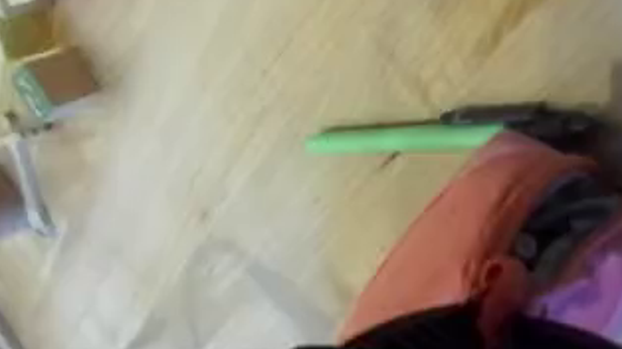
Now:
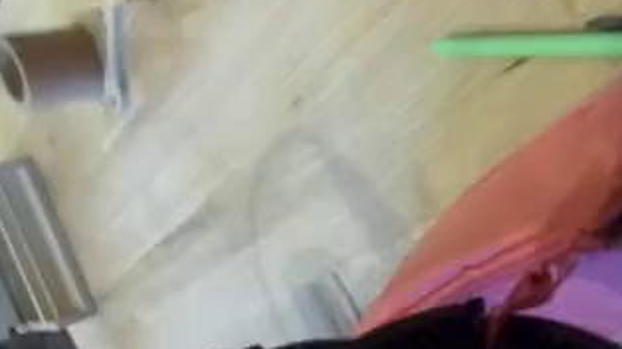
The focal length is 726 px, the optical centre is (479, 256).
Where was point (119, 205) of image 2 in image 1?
[72, 327]
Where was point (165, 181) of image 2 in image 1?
[107, 300]
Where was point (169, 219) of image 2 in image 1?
[120, 335]
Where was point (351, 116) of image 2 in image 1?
[256, 222]
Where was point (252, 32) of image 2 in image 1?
[147, 154]
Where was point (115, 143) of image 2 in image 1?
[54, 270]
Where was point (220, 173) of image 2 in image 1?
[154, 288]
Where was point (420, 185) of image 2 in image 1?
[335, 280]
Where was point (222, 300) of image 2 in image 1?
out of view
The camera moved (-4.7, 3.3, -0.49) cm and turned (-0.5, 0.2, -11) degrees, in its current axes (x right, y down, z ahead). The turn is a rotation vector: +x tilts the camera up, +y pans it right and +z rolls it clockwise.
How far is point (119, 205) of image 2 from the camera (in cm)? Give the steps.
In image 1: (72, 327)
Lens distortion: small
With the camera's turn undone = (72, 327) rotated by (0.5, -0.2, 11) degrees = (63, 241)
Disparity in x = 63 − 119 = -56 px
Pixels from centre = 63 − 479 = -416 px
Depth = (focal length × move right − pixels from centre × move ahead) / disparity = (726 × (-4.7) − (-416) × (-0.49)) / (-56) = (-3412.2 − 203.84) / (-56) = -3616.04 / (-56) = 64.6 cm
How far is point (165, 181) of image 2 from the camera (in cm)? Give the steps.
In image 1: (107, 300)
Lens distortion: small
With the camera's turn undone = (107, 300) rotated by (0.5, -0.2, 11) degrees = (103, 222)
Disparity in x = 103 − 165 = -62 px
Pixels from centre = 103 − 479 = -376 px
Depth = (focal length × move right − pixels from centre × move ahead) / disparity = (726 × (-4.7) − (-376) × (-0.49)) / (-62) = (-3412.2 − 184.24) / (-62) = -3596.44 / (-62) = 58.0 cm
